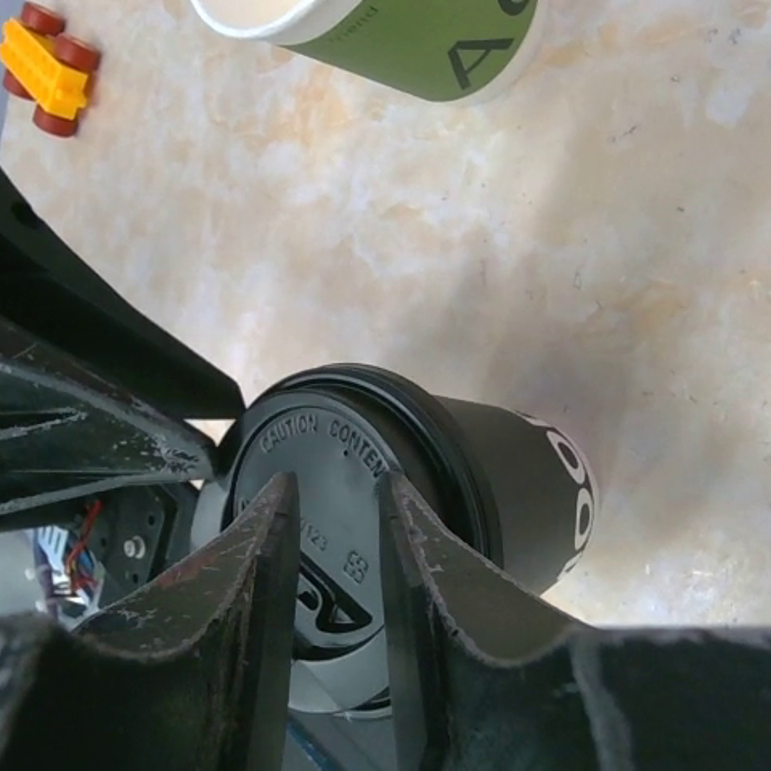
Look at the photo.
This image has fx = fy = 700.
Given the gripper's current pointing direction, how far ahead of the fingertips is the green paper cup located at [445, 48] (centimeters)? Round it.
around 15cm
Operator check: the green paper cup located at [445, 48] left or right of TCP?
right
